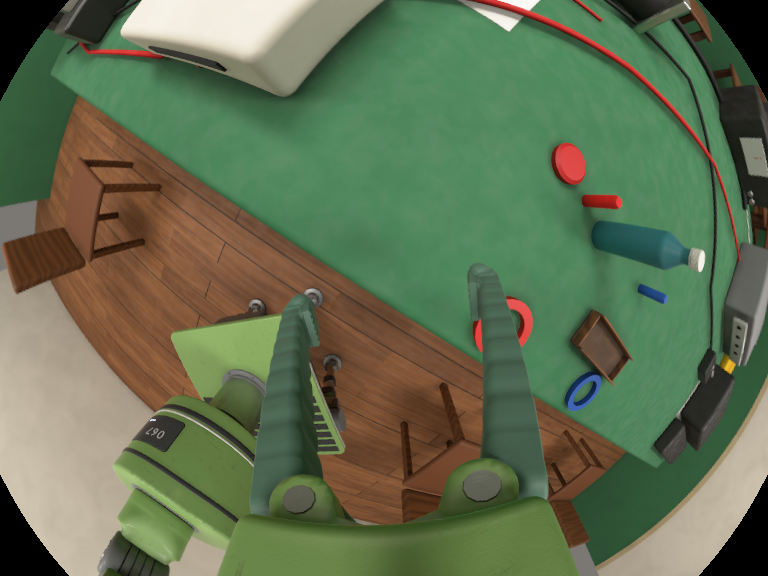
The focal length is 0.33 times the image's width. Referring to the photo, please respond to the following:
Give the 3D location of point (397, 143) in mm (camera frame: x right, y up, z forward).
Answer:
(19, 199, 316)

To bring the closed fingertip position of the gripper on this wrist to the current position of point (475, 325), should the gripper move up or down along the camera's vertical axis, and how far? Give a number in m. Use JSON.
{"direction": "down", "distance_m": 0.049}

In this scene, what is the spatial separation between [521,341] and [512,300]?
0.081 meters

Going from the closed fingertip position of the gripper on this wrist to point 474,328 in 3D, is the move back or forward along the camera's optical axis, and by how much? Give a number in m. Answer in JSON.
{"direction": "forward", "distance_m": 0.152}

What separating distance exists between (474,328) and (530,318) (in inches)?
3.93

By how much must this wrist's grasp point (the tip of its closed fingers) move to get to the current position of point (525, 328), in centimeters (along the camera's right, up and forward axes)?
(22.9, -5.7, 14.6)

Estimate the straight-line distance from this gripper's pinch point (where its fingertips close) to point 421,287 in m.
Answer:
0.151

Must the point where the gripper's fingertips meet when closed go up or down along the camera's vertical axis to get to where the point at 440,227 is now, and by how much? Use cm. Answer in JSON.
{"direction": "up", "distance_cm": 9.5}

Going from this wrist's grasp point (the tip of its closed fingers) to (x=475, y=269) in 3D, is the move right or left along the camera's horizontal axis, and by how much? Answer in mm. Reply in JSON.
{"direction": "right", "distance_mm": 71}

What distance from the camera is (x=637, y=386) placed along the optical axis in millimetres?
466

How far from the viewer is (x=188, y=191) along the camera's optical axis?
100.7 cm

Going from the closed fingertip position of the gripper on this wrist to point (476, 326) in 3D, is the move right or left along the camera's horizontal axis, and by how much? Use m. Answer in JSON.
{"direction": "right", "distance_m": 0.137}

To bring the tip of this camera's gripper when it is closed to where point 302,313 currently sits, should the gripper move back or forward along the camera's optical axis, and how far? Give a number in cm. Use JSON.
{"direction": "back", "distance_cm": 3.9}

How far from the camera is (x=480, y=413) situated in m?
1.396

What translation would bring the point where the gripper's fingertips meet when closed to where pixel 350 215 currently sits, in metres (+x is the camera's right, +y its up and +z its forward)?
(-0.053, 0.111, 0.112)

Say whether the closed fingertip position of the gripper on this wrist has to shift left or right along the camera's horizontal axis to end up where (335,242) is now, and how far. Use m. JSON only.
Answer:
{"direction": "left", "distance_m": 0.075}

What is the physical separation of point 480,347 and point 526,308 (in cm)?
9.8

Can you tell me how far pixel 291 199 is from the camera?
1.107ft

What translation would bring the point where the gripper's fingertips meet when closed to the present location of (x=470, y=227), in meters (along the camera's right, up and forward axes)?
(0.118, 0.097, 0.116)

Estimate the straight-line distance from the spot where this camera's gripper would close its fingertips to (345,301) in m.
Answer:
0.964
